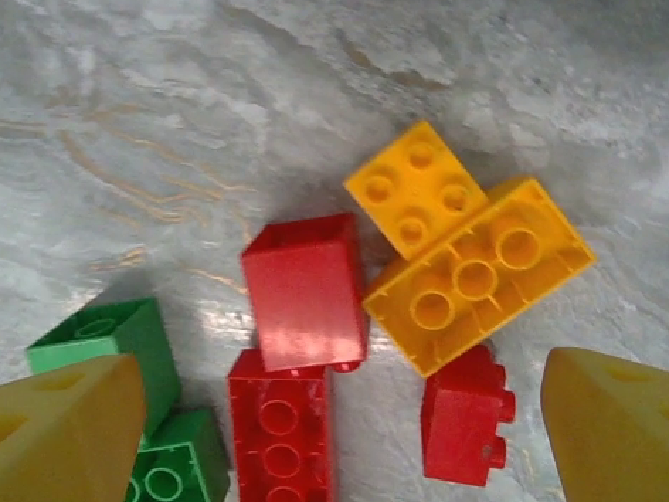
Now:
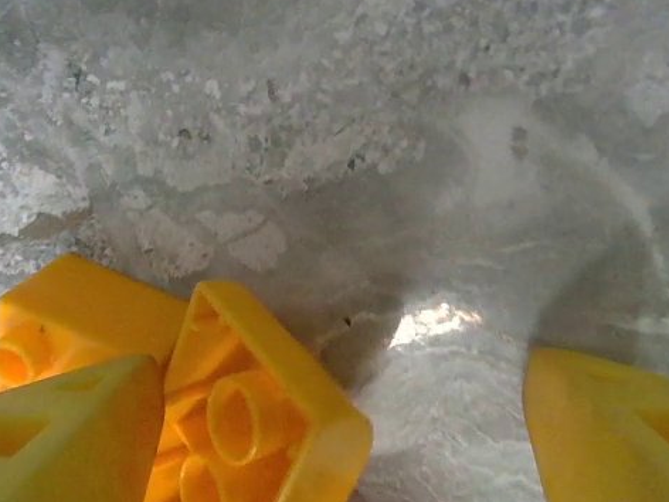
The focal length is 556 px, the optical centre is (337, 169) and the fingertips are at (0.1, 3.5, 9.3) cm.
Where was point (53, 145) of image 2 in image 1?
[457, 42]
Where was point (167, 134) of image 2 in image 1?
[527, 76]
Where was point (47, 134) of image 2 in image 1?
[459, 35]
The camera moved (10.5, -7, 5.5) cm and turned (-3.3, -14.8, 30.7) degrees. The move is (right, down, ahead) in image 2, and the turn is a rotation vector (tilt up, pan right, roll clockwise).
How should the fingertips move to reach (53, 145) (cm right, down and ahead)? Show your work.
In image 1: (457, 42)
Lens distortion: small
Without the rotation = (457, 42) rotated by (3.3, 14.8, -30.7) degrees = (514, -90)
Parallax in x = 514 − 53 = 461 px
Pixels from centre = 514 − 337 = 177 px
Depth = (focal length × move right − pixels from centre × move ahead) ÷ parallax = (556 × 10.5 − 177 × 5.5) ÷ 461 = (5838 − 973.5) ÷ 461 = 4864.5 ÷ 461 = 10.6 cm
Right of the camera = (x − centre x) × depth ÷ focal length = (53 − 337) × 10.6 ÷ 556 = -5.4 cm
Down from the camera = (y − centre y) × depth ÷ focal length = (145 − 169) × 10.6 ÷ 556 = -0.5 cm
From the fingertips = (right, down, depth) − fingertips = (-5.4, -0.5, 10.6) − (0.1, 3.5, 9.3) = (-5.5, -4.0, 1.3) cm
Is that point where the fingertips would close? no
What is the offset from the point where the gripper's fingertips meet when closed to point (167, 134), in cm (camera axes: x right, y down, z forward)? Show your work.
In image 1: (527, 76)
Lens distortion: small
Without the rotation = (527, 76) rotated by (3.3, 14.8, -30.7) degrees = (606, -106)
Parallax in x = 606 − 167 = 439 px
Pixels from centre = 606 − 337 = 269 px
Depth = (focal length × move right − pixels from centre × move ahead) ÷ parallax = (556 × 10.5 − 269 × 5.5) ÷ 439 = (5838 − 1479.5) ÷ 439 = 4358.5 ÷ 439 = 9.9 cm
Right of the camera = (x − centre x) × depth ÷ focal length = (167 − 337) × 9.9 ÷ 556 = -3.0 cm
Down from the camera = (y − centre y) × depth ÷ focal length = (134 − 169) × 9.9 ÷ 556 = -0.6 cm
From the fingertips = (right, down, depth) − fingertips = (-3.0, -0.6, 9.9) − (0.1, 3.5, 9.3) = (-3.1, -4.1, 0.6) cm
Is that point where the fingertips would close? no
